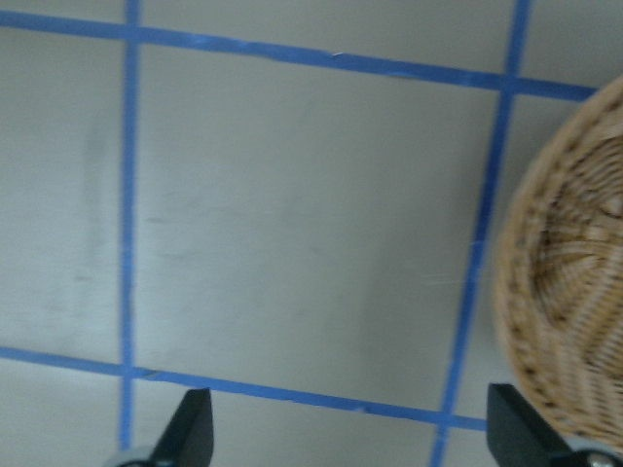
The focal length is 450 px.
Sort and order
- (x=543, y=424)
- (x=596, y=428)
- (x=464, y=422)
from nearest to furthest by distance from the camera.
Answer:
(x=543, y=424) → (x=596, y=428) → (x=464, y=422)

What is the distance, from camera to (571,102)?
11.03 inches

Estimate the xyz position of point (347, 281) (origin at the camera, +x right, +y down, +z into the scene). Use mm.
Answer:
(23, 33, 313)

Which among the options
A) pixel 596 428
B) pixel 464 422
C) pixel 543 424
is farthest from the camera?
pixel 464 422

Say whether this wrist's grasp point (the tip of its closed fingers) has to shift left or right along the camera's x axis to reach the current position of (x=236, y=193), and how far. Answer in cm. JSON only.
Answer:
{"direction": "left", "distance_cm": 6.4}

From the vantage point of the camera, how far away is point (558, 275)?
0.971 ft

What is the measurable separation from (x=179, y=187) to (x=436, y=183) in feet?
0.56

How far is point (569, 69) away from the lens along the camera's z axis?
0.906 feet

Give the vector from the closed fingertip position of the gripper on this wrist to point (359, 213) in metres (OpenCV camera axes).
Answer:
(0.019, -0.071, 0.142)

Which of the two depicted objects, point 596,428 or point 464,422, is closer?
point 596,428

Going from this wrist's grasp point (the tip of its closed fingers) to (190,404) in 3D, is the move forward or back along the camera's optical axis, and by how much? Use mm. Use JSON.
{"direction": "back", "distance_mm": 27}

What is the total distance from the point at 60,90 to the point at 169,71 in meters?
0.07

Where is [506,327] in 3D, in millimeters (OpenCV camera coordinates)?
(106, 52, 249)

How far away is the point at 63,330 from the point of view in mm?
332

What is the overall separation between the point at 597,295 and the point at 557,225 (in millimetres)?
57

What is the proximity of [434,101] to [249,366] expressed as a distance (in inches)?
8.78

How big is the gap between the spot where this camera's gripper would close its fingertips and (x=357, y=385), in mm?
180

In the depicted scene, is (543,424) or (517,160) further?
(517,160)

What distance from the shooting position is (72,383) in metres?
0.34

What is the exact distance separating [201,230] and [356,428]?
0.19 meters

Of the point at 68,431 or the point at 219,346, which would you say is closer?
the point at 219,346

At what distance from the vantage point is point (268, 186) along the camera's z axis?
30.1 centimetres

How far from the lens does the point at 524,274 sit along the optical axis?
0.872 ft

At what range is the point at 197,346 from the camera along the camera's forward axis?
1.082ft

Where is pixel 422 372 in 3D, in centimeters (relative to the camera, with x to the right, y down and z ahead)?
(7.9, 10.0, 32.6)

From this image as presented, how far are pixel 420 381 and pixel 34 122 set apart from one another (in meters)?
0.32

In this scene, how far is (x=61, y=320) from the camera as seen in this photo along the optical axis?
331 millimetres
